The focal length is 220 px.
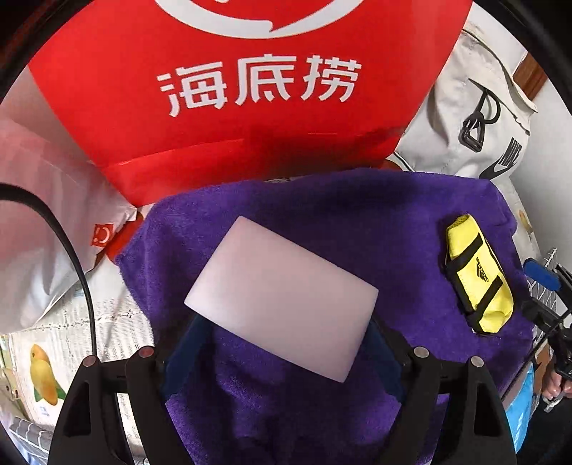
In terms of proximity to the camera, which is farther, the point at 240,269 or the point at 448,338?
the point at 448,338

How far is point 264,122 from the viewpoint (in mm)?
105

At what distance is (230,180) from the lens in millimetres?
143

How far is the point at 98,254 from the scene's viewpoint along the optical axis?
0.431 feet

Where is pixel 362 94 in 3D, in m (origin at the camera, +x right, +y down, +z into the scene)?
(0.044, -0.084, 0.094)

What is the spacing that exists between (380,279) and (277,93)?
5.18 inches

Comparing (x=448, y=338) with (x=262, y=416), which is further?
(x=448, y=338)

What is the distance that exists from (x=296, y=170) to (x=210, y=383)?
14.8 centimetres

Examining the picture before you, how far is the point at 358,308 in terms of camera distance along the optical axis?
0.319 feet

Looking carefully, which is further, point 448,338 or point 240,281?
point 448,338

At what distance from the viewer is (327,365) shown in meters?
0.089

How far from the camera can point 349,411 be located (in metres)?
0.110

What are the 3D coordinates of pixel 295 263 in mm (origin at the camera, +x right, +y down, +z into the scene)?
(6, 7, 99)

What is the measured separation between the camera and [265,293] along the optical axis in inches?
3.67

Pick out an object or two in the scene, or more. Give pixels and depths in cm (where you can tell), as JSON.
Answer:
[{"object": "grey bag", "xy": [461, 104]}, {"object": "red bag", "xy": [214, 118], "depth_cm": 9.5}, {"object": "yellow pouch", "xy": [477, 282]}, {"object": "purple towel", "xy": [321, 222], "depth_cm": 14.1}, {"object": "white foam block", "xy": [282, 297], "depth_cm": 9.4}]

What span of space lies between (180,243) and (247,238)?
0.139ft

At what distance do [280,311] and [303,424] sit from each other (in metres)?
0.084

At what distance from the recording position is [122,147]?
9.1cm
